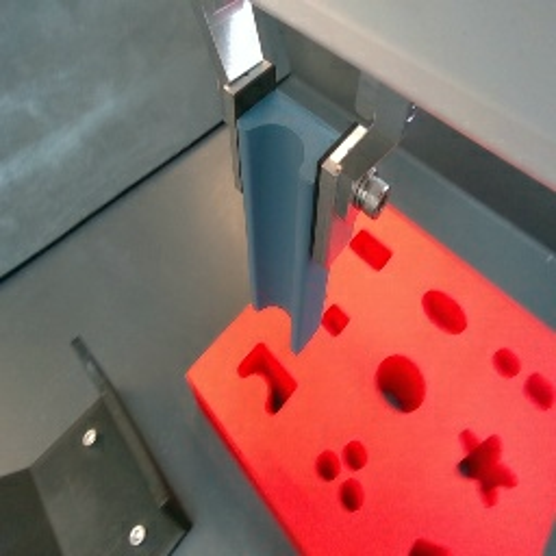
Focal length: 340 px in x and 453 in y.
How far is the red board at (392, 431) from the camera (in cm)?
24.9
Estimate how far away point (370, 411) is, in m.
0.245
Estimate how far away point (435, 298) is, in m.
0.297
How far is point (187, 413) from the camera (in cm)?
29.7
